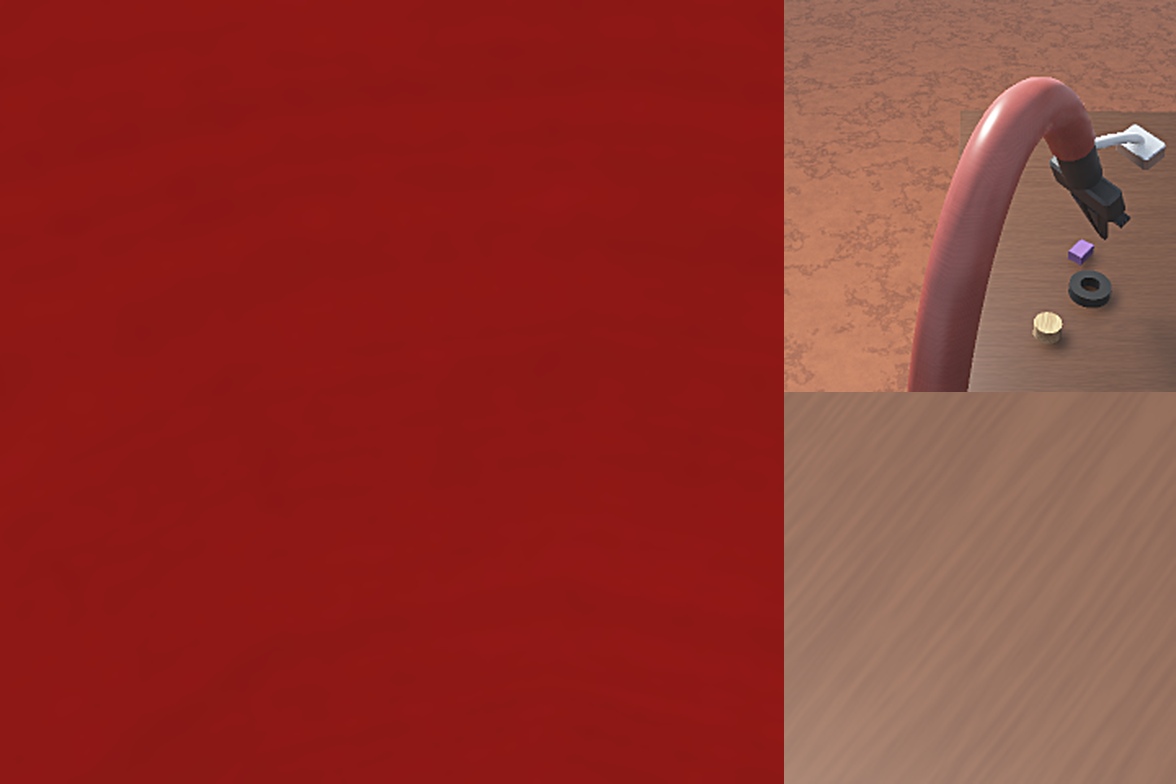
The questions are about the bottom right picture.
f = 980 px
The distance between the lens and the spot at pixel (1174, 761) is 10.4 inches.
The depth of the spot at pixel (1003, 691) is 11.0 inches.
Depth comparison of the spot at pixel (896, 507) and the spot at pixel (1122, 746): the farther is the spot at pixel (896, 507).
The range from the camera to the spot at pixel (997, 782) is 10.6 inches.
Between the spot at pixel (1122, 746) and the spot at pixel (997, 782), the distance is 1.4 inches.
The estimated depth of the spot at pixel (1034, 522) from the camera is 11.7 inches.
